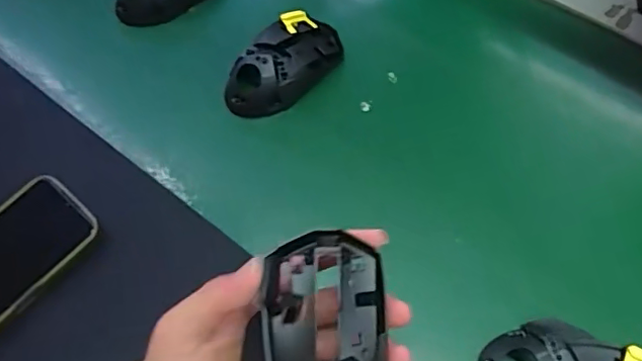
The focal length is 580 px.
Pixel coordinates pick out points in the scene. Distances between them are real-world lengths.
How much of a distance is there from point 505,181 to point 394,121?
107mm

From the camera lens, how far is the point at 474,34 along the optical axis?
521mm

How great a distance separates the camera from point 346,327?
0.923ft

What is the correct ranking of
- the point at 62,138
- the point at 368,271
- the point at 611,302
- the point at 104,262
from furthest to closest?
the point at 62,138, the point at 104,262, the point at 611,302, the point at 368,271

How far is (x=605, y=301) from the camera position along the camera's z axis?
40.9 cm

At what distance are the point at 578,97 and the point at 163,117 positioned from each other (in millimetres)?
408

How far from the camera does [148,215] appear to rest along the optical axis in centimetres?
46.3

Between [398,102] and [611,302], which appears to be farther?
[398,102]

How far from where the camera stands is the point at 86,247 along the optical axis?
0.448 meters

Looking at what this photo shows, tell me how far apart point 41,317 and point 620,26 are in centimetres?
54.3

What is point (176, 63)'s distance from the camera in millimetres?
606

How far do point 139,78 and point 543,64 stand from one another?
16.20 inches

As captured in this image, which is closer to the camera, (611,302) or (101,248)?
(611,302)

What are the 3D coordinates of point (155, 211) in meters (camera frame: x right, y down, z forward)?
(-0.128, 0.024, 0.463)

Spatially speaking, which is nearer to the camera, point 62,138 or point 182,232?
point 182,232

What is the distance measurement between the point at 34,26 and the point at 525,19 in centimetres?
52.0

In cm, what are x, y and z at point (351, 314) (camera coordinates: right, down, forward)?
(1.5, 6.5, 28.3)

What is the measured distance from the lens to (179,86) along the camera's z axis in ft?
1.993

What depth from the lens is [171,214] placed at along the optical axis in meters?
0.460

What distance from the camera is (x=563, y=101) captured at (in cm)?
47.6

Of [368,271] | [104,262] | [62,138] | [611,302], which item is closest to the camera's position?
[368,271]

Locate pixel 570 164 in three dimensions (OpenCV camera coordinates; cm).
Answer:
(20.3, -1.3, 45.3)

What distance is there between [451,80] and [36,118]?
36.2 centimetres
